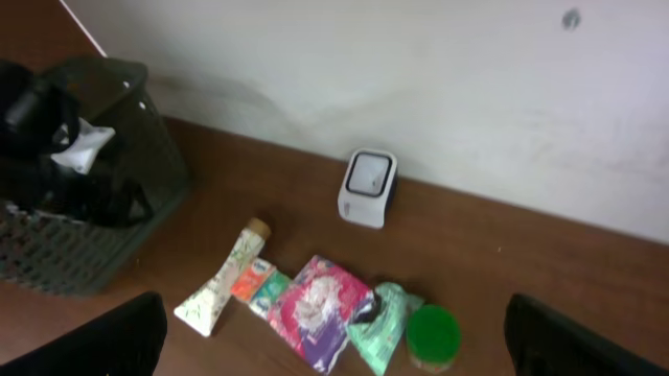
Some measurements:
Along the camera's viewing axis, the point at (252, 48) is 648 mm out.
Weighing the point at (238, 32) against the point at (358, 320) for camera distance, the nearer is the point at (358, 320).
Measured from the camera, the closer of the point at (642, 51) and the point at (489, 219) is the point at (642, 51).
The camera is separated from the point at (444, 240) by 600 mm.
